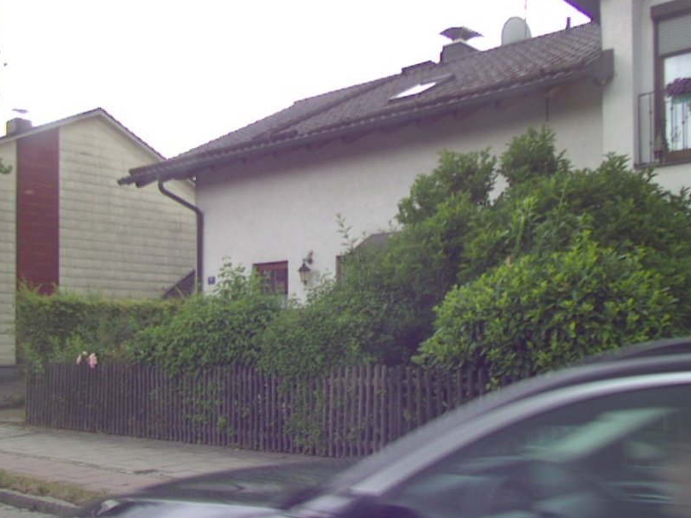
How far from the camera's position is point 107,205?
28.1 m

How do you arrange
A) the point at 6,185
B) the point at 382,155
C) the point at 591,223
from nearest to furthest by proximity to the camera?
1. the point at 591,223
2. the point at 382,155
3. the point at 6,185

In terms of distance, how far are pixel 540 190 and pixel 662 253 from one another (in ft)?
4.43

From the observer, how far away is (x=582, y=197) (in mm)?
9267

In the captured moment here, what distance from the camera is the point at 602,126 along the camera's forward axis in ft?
40.5

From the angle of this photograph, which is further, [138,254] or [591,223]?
[138,254]

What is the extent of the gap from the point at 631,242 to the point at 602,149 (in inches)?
110

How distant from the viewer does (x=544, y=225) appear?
8.82m

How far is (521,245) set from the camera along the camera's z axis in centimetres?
884

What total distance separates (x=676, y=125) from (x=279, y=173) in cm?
708

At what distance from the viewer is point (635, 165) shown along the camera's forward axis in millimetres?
11628

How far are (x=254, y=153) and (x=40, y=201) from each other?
13629 mm

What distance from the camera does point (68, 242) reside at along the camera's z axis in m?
26.8

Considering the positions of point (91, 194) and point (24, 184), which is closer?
point (24, 184)

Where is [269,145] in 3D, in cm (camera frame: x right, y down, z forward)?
(-134, -191, 1506)

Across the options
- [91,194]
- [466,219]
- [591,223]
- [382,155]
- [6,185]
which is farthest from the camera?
[91,194]

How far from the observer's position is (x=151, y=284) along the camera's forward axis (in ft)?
95.8

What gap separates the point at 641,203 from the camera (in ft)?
31.2

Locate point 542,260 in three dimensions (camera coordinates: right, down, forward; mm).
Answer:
(1902, 27, 8517)

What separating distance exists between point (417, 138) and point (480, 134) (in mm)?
1159

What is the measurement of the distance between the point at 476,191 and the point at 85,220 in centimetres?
1977

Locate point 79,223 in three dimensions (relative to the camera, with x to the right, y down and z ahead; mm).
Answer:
(-8615, -1114, 27194)

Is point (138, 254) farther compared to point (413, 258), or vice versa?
point (138, 254)
